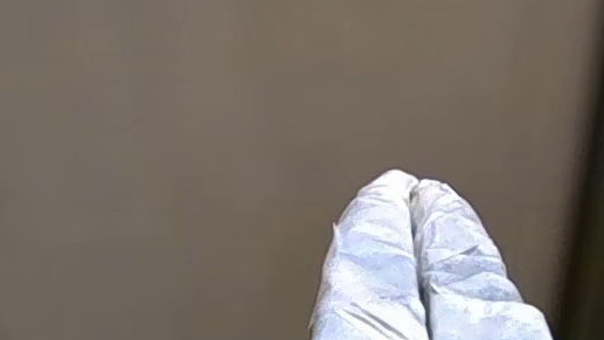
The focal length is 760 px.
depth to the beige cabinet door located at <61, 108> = 50.8 cm
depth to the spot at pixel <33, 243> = 55.6 cm
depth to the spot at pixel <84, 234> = 56.6 cm
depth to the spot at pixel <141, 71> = 51.1 cm
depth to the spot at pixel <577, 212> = 72.1 cm
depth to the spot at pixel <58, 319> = 60.1 cm
